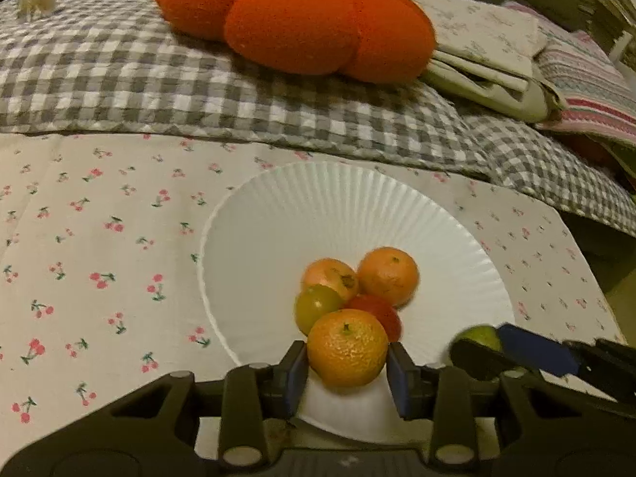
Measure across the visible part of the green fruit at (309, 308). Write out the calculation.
Actual size ~ 2.8 cm
Edge pixels: (294, 320), (333, 290)
Apparent size = sqrt((333 - 294)**2 + (320 - 290)**2) = 49 px
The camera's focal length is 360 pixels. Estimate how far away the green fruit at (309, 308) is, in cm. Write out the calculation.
Depth = focal length * actual size / apparent size = 360 * 2.8 / 49 = 20.6 cm
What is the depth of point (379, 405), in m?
0.18
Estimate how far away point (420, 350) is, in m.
0.23
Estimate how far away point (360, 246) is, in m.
0.28
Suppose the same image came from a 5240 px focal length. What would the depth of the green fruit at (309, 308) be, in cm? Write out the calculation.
Depth = focal length * actual size / apparent size = 5240 * 2.8 / 49 = 299.4 cm
